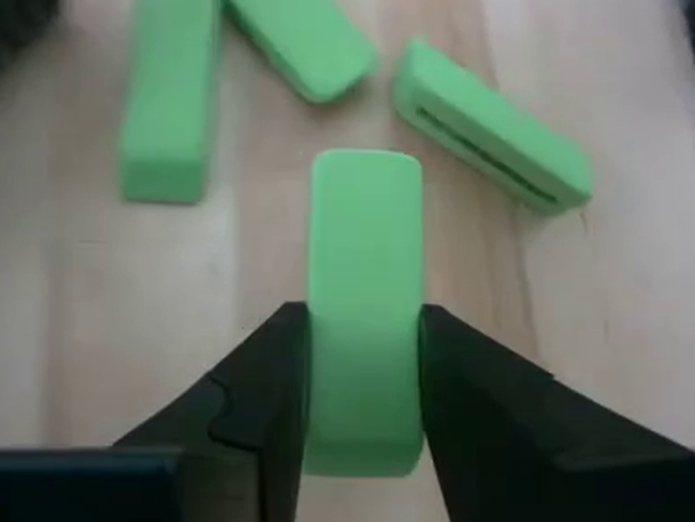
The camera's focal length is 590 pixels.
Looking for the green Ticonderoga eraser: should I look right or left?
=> right
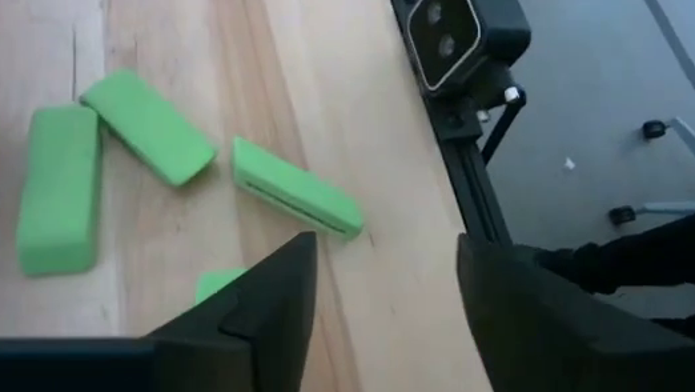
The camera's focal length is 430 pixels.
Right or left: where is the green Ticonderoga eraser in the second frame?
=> left
